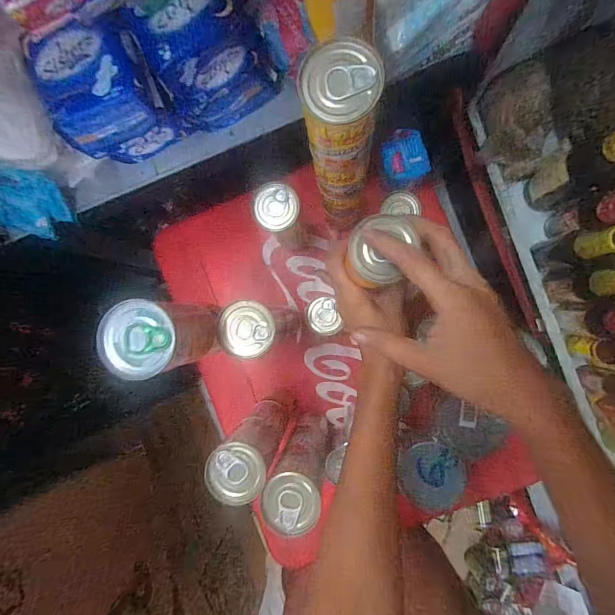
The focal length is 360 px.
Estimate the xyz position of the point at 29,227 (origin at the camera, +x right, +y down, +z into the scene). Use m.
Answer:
(-0.376, -0.108, 0.484)

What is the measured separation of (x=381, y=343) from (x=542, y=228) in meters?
0.46

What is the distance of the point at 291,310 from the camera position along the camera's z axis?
0.56m

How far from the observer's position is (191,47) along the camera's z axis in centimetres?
35.7

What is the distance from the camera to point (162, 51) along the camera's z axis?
13.65 inches

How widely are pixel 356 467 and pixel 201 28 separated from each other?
43.6 centimetres

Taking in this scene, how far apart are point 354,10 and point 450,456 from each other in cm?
46.2

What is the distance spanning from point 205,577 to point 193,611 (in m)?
0.06

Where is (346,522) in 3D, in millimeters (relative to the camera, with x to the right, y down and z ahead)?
(30, 166, 277)

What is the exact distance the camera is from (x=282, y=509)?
1.022 ft

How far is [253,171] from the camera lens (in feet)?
2.99

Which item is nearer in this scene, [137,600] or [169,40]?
[169,40]

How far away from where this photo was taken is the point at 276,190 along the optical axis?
1.270 feet

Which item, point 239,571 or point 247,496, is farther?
point 239,571

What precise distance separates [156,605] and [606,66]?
3.396 ft

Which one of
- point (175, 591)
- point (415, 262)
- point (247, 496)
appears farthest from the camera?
point (175, 591)

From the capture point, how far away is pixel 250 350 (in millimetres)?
311

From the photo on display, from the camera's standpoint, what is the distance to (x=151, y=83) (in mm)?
365

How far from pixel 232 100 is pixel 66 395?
18.90 inches

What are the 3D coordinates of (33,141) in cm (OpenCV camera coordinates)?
(-28.6, -17.3, 37.2)

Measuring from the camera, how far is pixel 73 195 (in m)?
0.49

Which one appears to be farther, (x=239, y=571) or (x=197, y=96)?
(x=239, y=571)

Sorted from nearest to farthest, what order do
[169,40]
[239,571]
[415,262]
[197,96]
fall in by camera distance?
[415,262]
[169,40]
[197,96]
[239,571]
